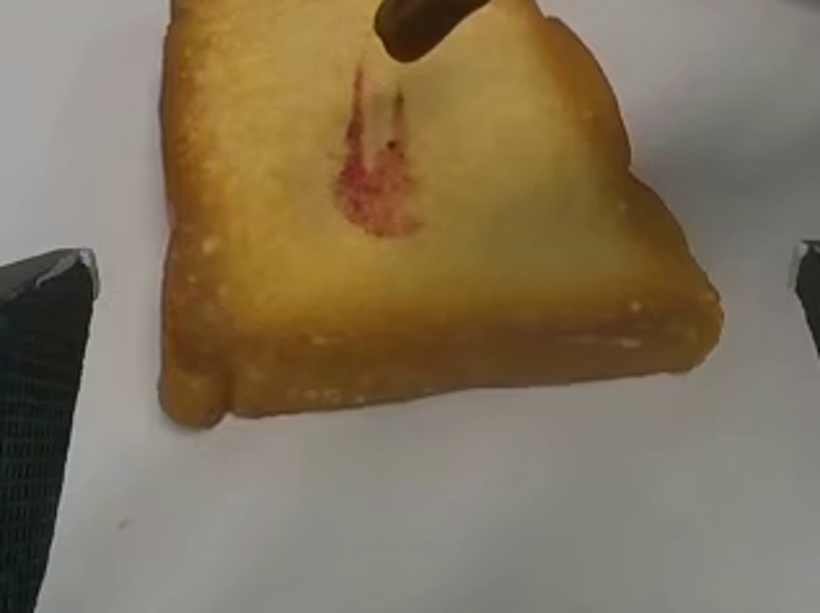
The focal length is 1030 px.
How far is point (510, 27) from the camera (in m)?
0.27
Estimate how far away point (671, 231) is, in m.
0.22
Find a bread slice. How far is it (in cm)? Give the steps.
Pixel: (435, 223)
Edges: (169, 195), (627, 142)
Size in pixels = √((627 - 169)² + (195 - 142)²) = 461 px
True size ≈ 10.6 cm
Distance = focal length × true size / size in pixels = 1030 × 10.6 / 461 = 23.7 cm
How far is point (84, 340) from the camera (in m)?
0.10
